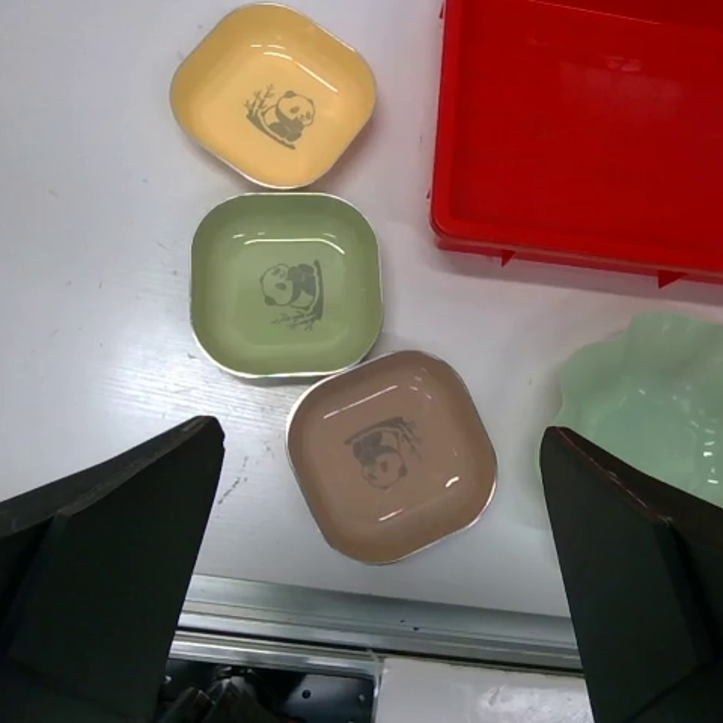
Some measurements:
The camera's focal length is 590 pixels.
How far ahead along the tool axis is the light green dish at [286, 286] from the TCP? 27.1 cm forward.
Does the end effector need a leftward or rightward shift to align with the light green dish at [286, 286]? Left!
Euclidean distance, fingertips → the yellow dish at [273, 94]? I estimate 44.1 cm.
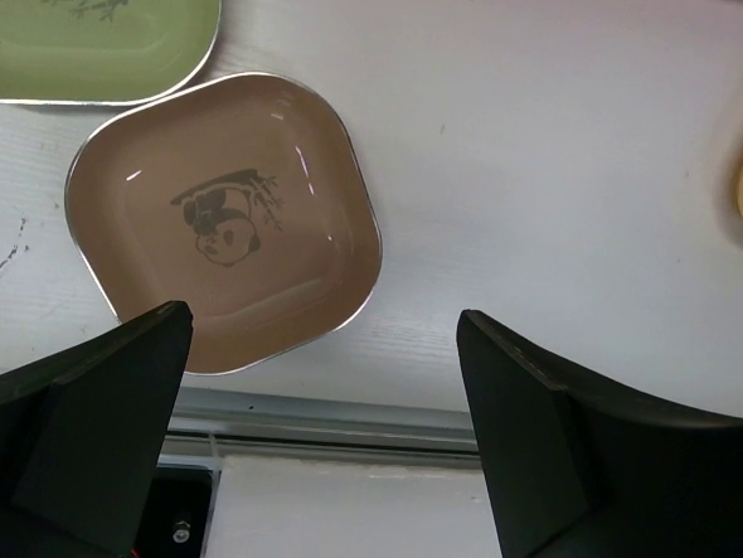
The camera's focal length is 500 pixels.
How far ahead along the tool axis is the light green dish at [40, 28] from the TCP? 15.5 cm forward.
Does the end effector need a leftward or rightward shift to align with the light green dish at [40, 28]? Left!
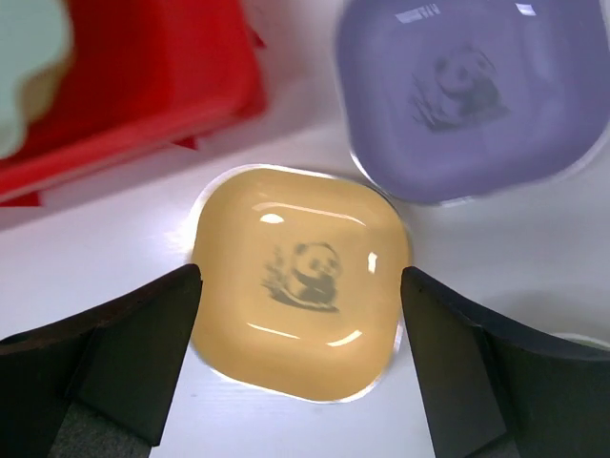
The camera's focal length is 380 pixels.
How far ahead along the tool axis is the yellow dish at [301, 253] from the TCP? 7.5 cm forward.
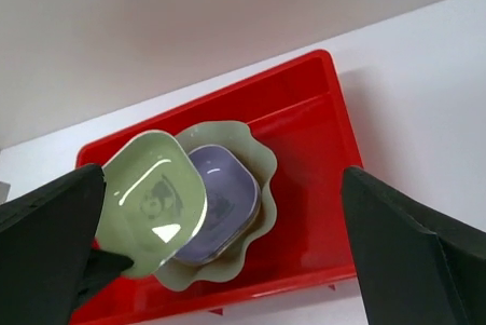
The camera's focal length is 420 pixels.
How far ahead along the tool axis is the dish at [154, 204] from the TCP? 16.2 cm forward.
